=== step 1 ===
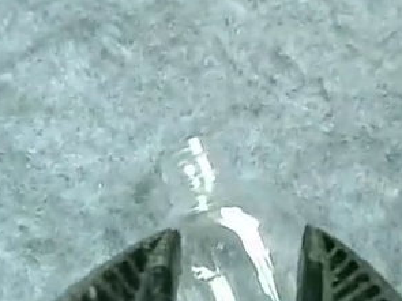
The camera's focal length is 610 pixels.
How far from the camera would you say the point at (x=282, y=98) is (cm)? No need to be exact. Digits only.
20
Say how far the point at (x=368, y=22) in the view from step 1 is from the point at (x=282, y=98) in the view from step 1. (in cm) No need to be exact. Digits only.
4
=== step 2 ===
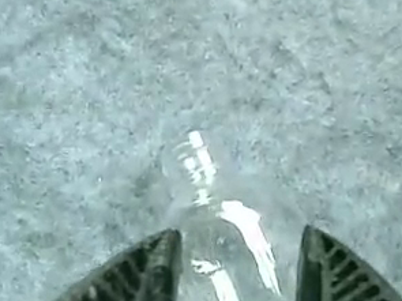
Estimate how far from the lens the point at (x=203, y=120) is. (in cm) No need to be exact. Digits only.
20
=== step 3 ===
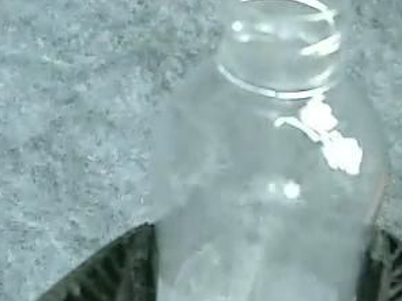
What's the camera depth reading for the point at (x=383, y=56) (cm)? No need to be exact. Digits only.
26
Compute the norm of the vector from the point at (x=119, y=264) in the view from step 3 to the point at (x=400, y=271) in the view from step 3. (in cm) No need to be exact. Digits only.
5
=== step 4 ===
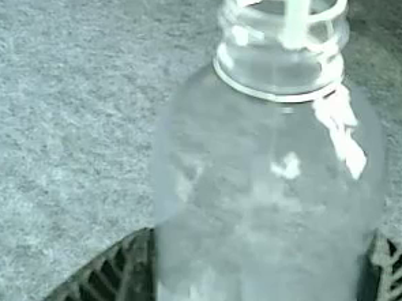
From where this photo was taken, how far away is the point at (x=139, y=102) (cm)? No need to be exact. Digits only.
32
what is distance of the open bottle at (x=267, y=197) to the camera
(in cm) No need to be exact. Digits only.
10
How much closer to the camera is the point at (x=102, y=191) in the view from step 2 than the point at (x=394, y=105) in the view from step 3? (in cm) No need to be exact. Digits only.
6
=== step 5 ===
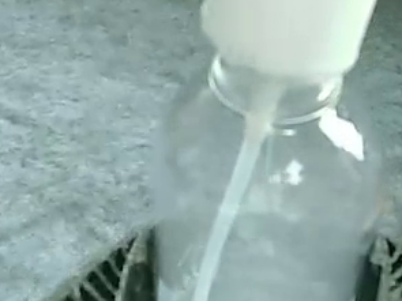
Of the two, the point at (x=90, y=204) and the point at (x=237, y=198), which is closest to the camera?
point at (x=237, y=198)
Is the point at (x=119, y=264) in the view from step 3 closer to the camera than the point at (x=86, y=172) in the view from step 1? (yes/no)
Yes.
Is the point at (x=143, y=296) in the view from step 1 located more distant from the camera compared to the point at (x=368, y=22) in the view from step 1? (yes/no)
No.
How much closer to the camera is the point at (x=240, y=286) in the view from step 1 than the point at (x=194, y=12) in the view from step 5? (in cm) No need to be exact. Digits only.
17
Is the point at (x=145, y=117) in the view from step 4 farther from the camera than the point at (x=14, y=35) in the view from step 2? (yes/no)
Yes.
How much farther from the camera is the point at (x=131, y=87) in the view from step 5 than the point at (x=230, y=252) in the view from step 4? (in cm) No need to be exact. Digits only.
19
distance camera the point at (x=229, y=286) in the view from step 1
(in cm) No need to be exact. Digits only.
18
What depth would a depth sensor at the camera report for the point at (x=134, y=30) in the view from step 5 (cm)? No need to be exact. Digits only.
33
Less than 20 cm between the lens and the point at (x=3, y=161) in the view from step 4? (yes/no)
No.
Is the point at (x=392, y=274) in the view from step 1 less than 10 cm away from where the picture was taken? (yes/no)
No.
